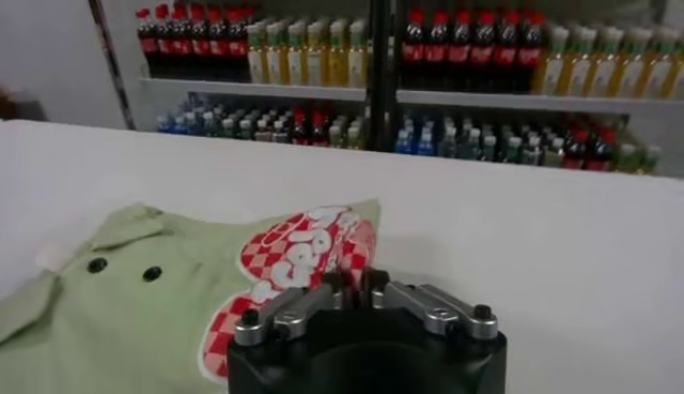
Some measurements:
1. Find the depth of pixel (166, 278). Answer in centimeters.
Roughly 31.2 centimeters.
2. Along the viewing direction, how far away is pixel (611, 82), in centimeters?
Roughly 107.2 centimeters.
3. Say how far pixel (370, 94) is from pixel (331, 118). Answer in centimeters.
Roughly 34.4 centimeters.
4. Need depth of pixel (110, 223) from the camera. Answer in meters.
Roughly 0.385 meters.
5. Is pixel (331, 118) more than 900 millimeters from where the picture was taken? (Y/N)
Y.
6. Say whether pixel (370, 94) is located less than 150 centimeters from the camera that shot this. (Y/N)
Y.
